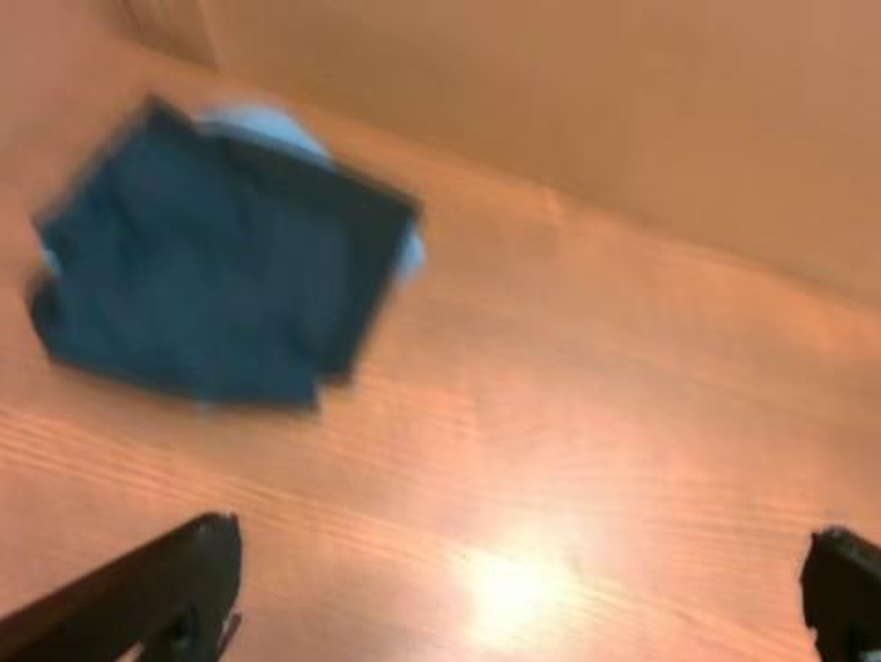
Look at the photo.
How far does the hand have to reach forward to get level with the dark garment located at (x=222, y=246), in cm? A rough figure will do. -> Looks like 36 cm.
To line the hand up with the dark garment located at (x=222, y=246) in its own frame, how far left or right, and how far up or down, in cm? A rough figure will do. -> It's 23 cm left and 7 cm down.
